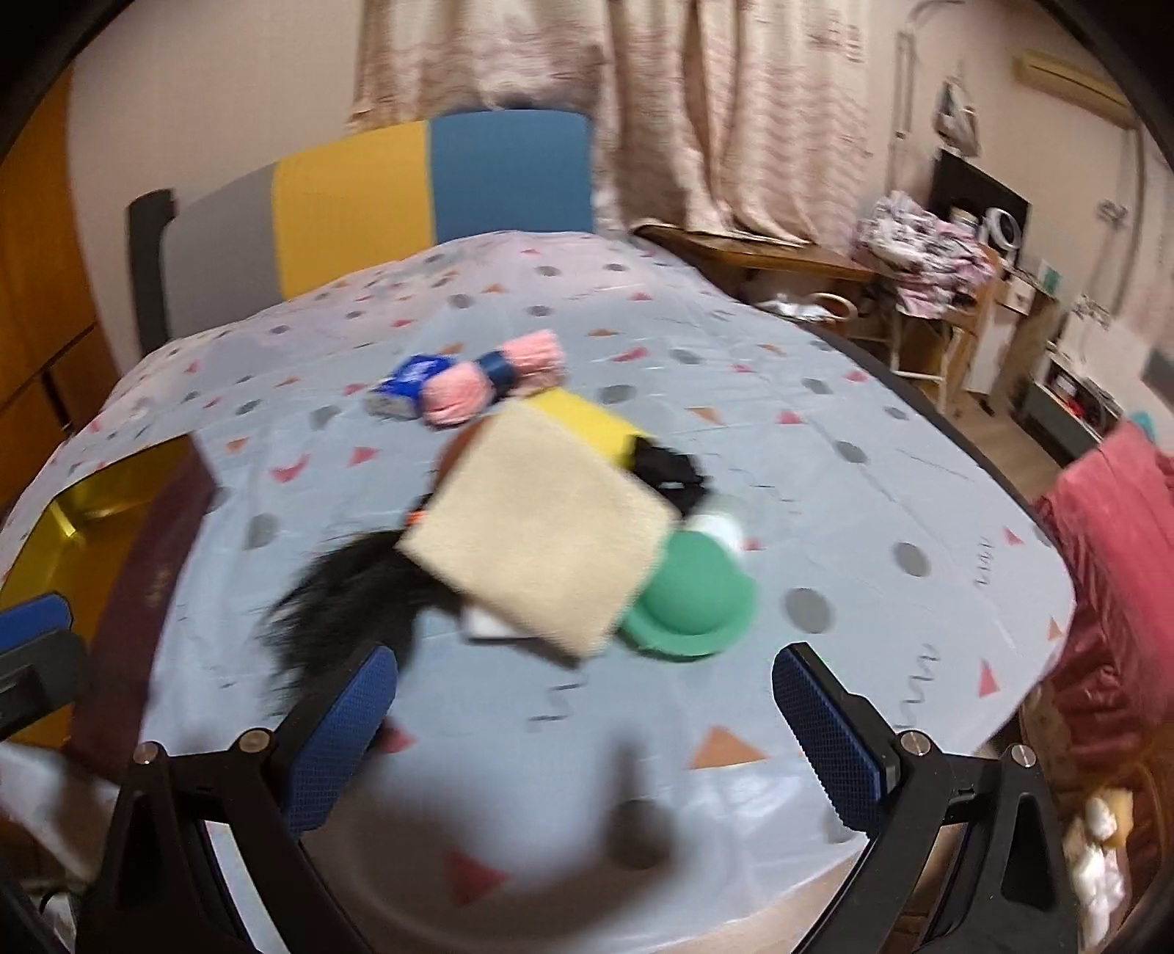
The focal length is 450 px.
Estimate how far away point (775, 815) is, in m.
0.148
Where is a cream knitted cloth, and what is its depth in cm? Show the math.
Pixel: (548, 534)
Edges: (489, 609), (600, 456)
Size in pixels = sqrt((600 - 489)^2 + (609 - 456)^2) = 189 px
True size: about 8.5 cm
Distance from the camera = focal length * true size / size in pixels = 450 * 8.5 / 189 = 20.2 cm
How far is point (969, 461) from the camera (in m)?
0.339
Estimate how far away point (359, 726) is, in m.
0.085
